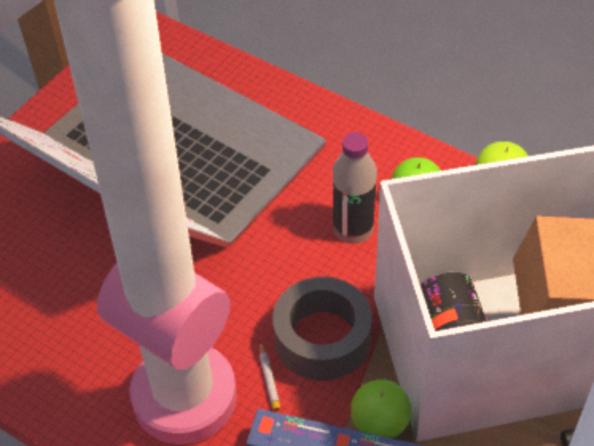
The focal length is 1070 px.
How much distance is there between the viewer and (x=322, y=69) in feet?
8.43

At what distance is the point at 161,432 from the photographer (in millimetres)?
1173

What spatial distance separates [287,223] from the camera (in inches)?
54.38

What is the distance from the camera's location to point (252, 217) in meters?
1.38

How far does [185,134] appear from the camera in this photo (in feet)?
4.81

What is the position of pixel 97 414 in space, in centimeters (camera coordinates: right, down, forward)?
(-22.5, 21.8, 121.8)

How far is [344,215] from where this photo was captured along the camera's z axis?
4.323 ft

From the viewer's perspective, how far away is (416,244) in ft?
4.02

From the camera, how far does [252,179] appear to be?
4.633 ft

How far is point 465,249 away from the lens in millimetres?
1253
